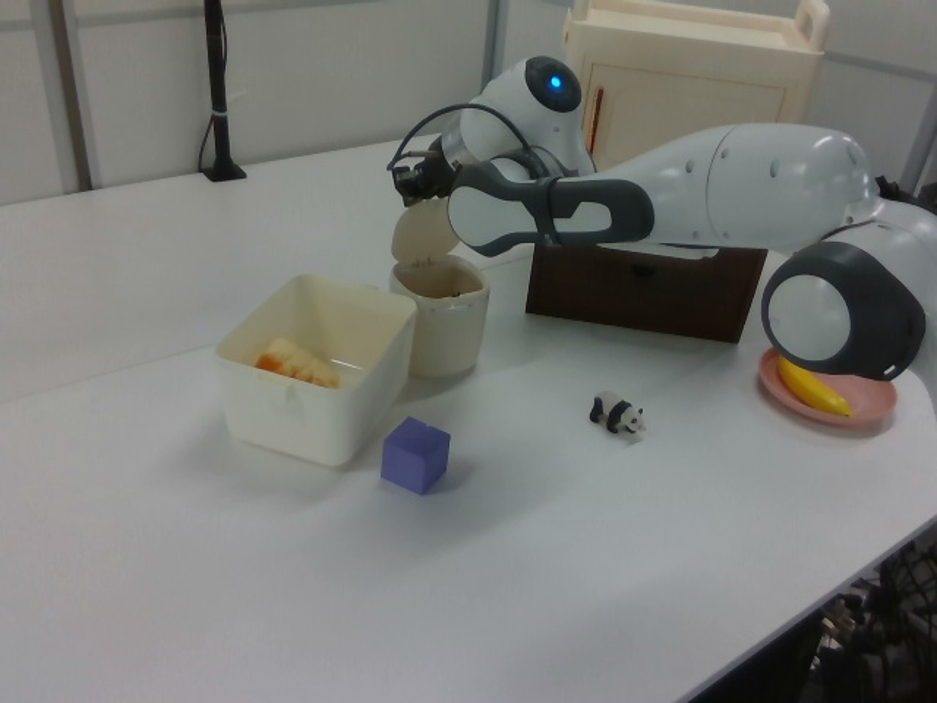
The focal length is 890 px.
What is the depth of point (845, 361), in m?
0.664
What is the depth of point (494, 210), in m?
0.908
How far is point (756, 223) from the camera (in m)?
0.750
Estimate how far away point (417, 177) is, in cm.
113.2
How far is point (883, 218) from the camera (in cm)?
71.8
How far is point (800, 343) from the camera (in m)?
0.676
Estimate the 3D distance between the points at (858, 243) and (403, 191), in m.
0.631
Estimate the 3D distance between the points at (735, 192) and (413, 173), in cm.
49.3
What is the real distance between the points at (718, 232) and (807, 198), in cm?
9.2
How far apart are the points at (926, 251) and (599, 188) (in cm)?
27.6
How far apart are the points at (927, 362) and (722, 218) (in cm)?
20.3
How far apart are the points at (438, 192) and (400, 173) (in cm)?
6.8
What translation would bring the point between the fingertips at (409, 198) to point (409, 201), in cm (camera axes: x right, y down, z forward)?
0.1, 0.7, -1.6
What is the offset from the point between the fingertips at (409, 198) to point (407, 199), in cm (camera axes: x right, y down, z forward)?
-0.1, 0.5, -1.9
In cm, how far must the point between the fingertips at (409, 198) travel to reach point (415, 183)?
5.3
